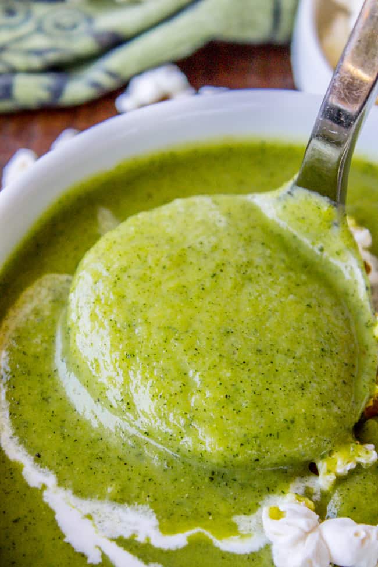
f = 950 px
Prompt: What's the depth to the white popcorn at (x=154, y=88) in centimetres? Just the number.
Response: 31.3

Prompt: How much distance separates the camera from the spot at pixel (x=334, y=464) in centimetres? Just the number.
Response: 23.1

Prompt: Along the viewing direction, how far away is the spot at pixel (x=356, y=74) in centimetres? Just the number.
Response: 23.7

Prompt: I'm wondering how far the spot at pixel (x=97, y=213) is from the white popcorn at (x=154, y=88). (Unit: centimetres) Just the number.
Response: 6.4

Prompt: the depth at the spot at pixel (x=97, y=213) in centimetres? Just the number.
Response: 27.1

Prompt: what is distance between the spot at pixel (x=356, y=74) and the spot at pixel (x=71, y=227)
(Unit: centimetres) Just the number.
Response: 8.9

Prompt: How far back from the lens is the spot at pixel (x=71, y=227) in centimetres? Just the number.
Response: 26.6

